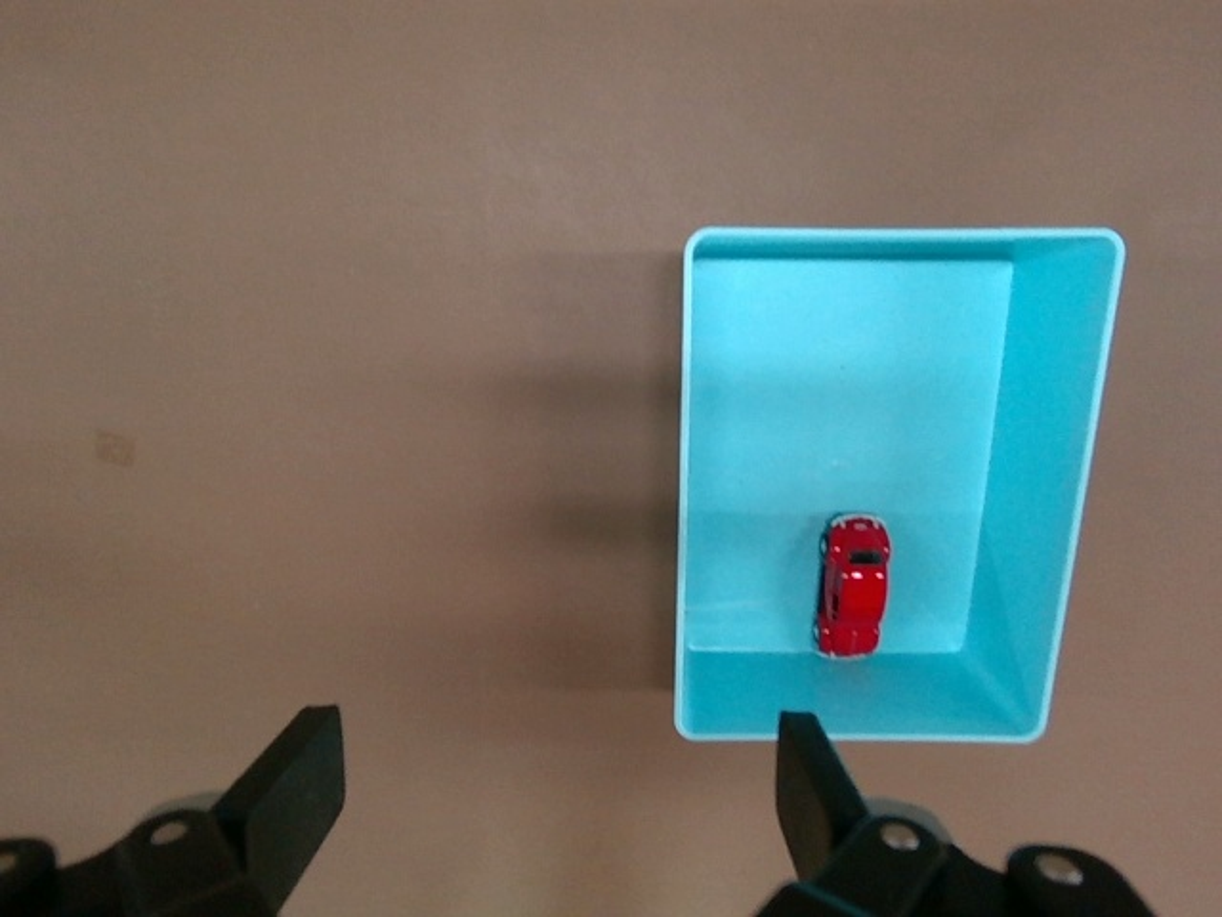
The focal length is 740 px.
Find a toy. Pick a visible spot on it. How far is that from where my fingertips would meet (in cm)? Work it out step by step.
Where the fingertips would meet: at (566, 730), depth ~ 16.4 cm
Toy: at (854, 587), depth ~ 52.1 cm
Ahead = object depth - fingertip depth = 52.1 - 16.4 = 35.7 cm
Right of the fingertips ~ 17.9 cm
Down from the fingertips ~ 2.9 cm
Total distance = sqrt(ahead**2 + right**2 + down**2) = sqrt(35.7**2 + 17.9**2 + 2.9**2) = 40.0 cm
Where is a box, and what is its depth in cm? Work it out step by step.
Location: (1049, 480)
Edge pixels: (681, 483), (1086, 486)
Apparent size = sqrt((1086 - 681)**2 + (486 - 483)**2) = 405 px
Real size ~ 25.5 cm
Depth = focal length * real size / apparent size = 740 * 25.5 / 405 = 46.6 cm
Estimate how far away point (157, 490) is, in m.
0.553
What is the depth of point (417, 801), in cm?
61.4
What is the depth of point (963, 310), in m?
0.509
